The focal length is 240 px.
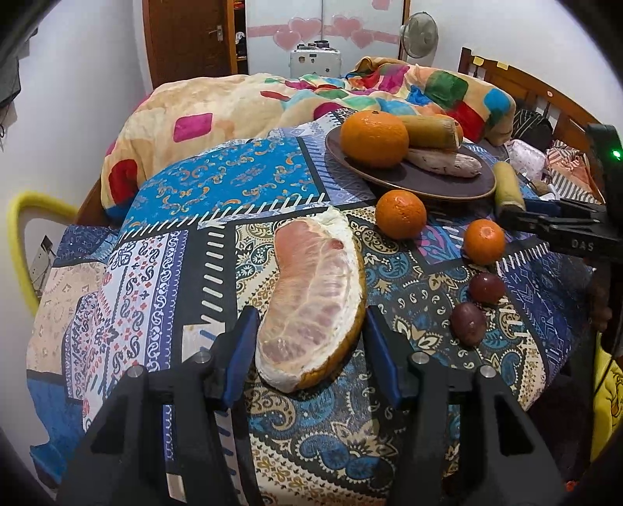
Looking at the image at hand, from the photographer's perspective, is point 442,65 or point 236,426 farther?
point 442,65

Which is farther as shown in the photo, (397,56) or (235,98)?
(397,56)

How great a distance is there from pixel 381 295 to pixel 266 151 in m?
0.210

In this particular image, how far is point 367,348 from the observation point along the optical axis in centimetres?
10.5

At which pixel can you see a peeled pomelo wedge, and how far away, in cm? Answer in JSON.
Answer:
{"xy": [315, 288], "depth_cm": 11.4}

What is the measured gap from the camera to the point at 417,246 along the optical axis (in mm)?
160

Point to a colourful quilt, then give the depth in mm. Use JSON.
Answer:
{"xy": [233, 105], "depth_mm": 459}

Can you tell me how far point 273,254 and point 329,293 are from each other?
6.0 centimetres

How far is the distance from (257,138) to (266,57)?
5.547 ft

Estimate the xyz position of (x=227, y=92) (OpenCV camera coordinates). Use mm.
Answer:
(-257, -485, 580)

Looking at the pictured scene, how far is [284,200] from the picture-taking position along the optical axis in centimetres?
19.7

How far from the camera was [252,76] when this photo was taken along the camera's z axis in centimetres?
71.8

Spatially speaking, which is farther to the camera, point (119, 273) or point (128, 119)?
point (128, 119)

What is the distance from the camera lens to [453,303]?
12.6cm

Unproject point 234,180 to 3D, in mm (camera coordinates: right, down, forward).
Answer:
(-78, -70, 222)

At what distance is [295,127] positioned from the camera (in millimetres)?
411

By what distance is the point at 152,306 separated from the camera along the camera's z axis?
0.126 meters

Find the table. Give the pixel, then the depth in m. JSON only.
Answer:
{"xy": [194, 183], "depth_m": 0.223}

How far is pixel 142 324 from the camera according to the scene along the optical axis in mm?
117

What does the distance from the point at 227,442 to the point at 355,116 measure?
251mm
